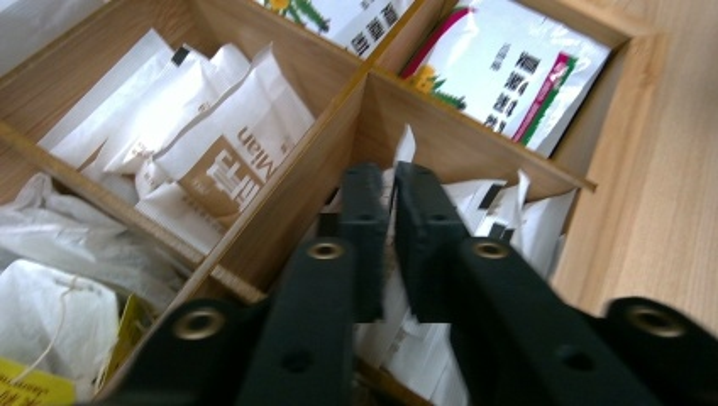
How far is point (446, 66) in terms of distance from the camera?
13.2 cm

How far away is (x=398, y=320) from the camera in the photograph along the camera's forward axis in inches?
3.29

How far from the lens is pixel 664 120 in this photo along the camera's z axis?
0.711 ft

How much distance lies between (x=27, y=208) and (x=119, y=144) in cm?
2.8

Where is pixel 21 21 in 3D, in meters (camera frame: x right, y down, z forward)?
(-0.094, -0.051, 0.102)

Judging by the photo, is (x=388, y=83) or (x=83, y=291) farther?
(x=388, y=83)

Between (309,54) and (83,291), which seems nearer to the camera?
(83,291)

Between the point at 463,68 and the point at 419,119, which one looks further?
the point at 463,68

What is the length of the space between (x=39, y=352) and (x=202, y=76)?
0.273ft

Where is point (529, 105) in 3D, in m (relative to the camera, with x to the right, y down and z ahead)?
(0.060, -0.034, 0.128)

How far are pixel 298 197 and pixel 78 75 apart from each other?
7.1cm

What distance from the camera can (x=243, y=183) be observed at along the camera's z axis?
0.110 m

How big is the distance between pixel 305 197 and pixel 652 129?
8.53 inches

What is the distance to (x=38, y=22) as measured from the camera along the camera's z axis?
104 mm

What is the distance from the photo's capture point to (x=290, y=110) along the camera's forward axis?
0.402ft

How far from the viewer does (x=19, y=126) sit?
0.093 metres

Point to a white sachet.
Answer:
(393, 170)

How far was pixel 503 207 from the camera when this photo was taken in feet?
0.330
